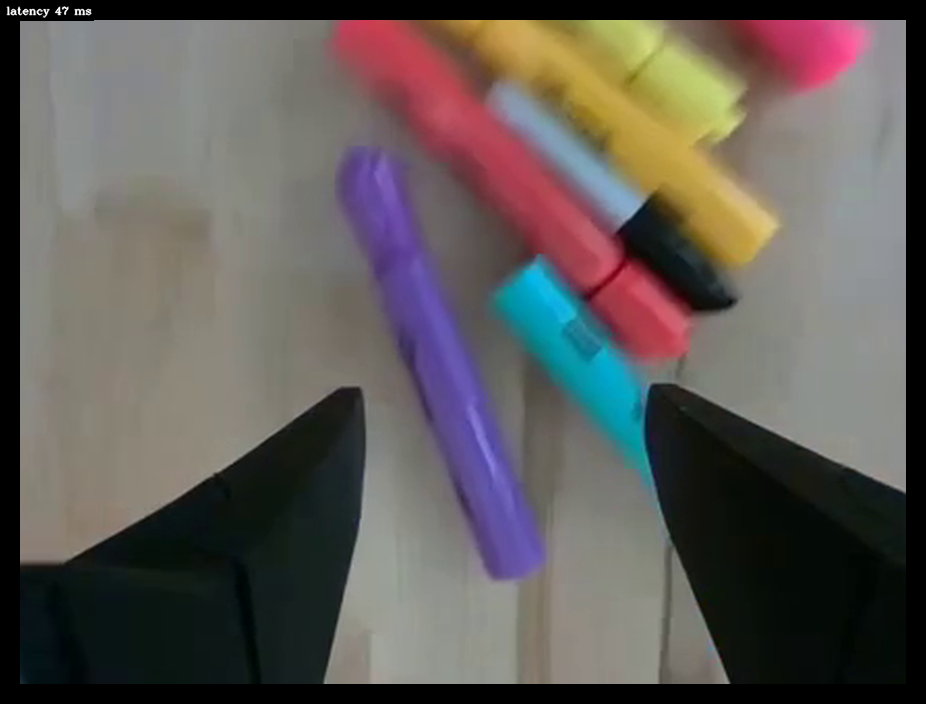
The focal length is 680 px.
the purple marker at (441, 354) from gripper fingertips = 7.2 centimetres
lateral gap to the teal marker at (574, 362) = 2.0 centimetres right
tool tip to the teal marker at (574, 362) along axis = 6.5 centimetres
